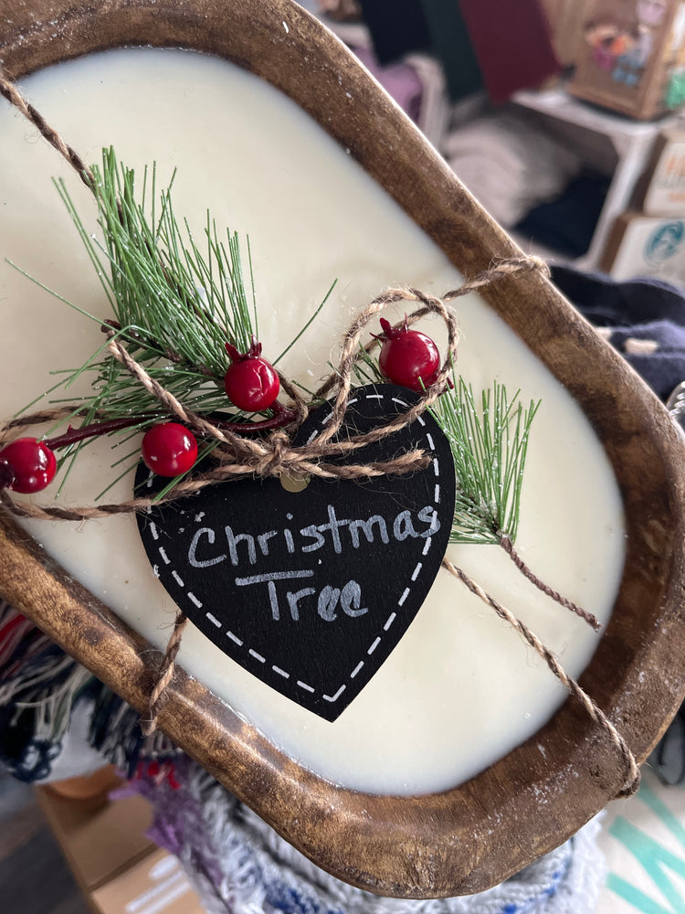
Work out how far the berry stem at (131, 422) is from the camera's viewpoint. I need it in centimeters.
approximately 22 centimetres

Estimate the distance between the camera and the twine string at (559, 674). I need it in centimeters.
approximately 26 centimetres

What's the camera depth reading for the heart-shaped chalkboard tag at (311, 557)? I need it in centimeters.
approximately 23 centimetres

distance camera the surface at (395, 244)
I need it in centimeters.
approximately 25 centimetres

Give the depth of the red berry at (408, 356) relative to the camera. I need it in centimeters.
approximately 23 centimetres

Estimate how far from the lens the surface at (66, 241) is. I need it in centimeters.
approximately 23 centimetres

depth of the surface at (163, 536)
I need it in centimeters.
approximately 23 centimetres

